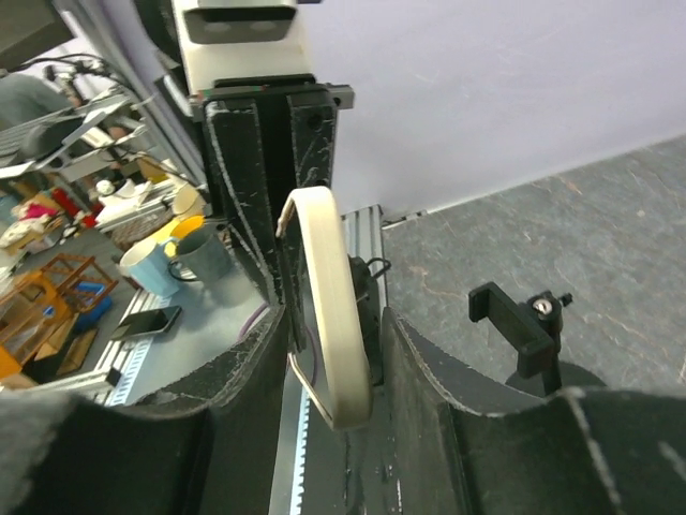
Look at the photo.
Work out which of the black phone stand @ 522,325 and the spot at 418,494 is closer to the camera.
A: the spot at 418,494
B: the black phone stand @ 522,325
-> A
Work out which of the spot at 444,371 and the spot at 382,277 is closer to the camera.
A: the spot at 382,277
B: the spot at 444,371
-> B
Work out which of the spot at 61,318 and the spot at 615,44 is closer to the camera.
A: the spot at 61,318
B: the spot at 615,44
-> B
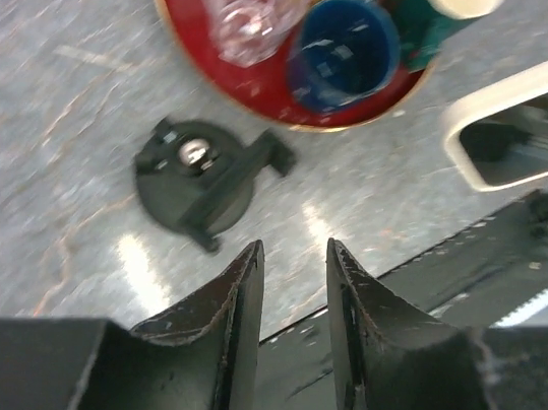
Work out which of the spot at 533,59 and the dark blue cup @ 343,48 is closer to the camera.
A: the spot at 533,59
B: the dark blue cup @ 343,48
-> B
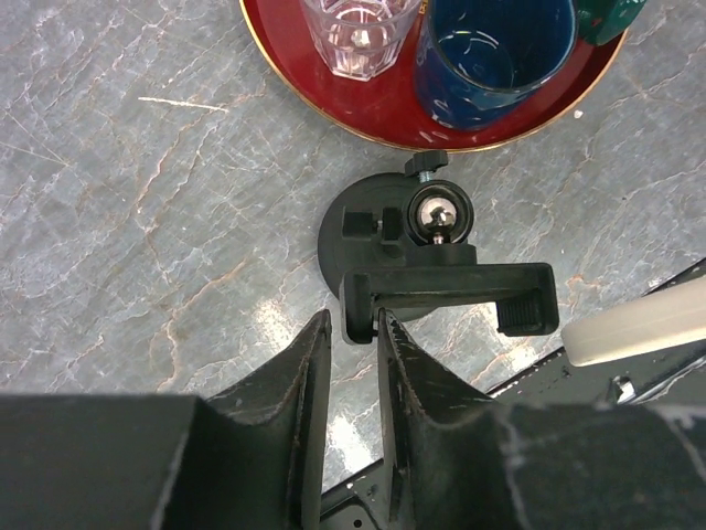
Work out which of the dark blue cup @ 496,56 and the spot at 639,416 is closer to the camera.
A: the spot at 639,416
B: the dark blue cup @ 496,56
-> A
